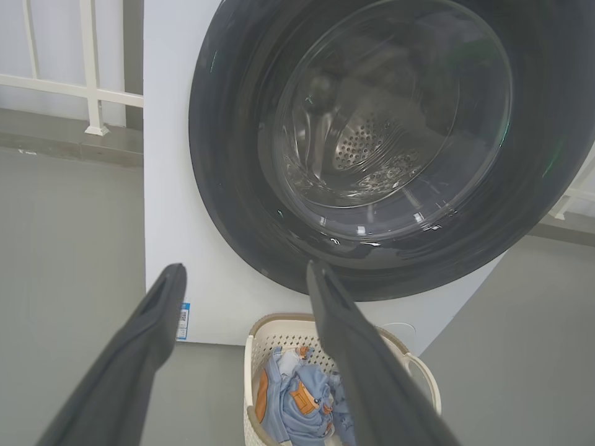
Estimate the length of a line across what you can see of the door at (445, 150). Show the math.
Physical size: about 46.2 cm
Edge pixels: (189, 150), (588, 150)
Size in pixels = 588 - 189 = 399 px
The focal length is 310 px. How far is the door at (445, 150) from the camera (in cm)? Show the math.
Distance from the camera = focal length * physical size / size in pixels = 310 * 46.2 / 399 = 35.9 cm
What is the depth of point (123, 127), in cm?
109.5
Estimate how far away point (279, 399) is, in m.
0.46
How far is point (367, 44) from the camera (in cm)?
33.7
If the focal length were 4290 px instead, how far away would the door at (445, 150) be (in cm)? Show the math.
Distance from the camera = focal length * physical size / size in pixels = 4290 * 46.2 / 399 = 496.7 cm
